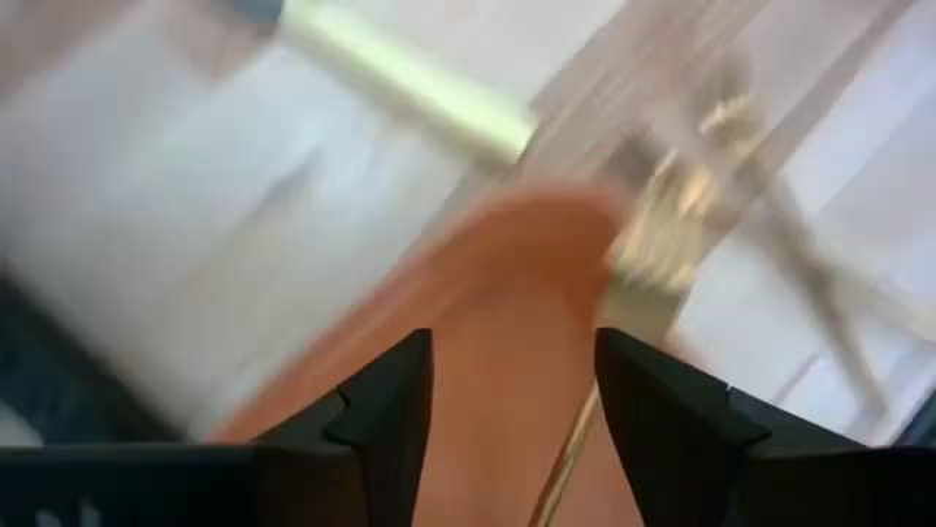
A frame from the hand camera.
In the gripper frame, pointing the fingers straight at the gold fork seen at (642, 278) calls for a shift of 64 millimetres to the right and 20 millimetres down.
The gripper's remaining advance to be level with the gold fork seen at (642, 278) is 97 millimetres.
